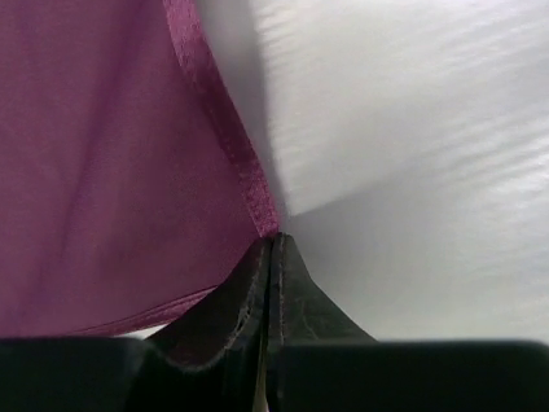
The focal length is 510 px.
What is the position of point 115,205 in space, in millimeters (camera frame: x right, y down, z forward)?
(-49, 0, 159)

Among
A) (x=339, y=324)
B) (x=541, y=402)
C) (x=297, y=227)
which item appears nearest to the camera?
(x=541, y=402)

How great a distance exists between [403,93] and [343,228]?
42 millimetres

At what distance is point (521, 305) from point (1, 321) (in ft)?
0.574

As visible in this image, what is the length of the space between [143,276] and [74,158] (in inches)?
1.69

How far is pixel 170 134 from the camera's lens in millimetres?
148

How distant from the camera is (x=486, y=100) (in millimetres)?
133

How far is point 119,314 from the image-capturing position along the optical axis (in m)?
0.175

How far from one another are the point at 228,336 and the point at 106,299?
10.6cm

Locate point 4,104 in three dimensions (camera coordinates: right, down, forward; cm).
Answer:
(-8.3, -3.1, 15.9)

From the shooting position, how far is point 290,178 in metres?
0.149

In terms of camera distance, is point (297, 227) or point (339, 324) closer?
point (339, 324)

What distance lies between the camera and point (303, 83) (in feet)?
0.458

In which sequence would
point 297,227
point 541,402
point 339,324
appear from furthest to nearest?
point 297,227 → point 339,324 → point 541,402

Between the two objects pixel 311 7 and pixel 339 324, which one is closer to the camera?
pixel 339 324

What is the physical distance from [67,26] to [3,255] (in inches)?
3.23

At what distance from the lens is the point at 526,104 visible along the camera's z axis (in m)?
0.131

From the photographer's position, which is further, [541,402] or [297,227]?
[297,227]

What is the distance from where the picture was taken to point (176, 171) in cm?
15.2

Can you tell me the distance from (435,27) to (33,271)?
0.149 m

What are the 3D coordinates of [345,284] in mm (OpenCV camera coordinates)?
(22, 24, 157)

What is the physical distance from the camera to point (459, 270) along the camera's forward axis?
0.149m

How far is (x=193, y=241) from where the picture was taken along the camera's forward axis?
160 millimetres
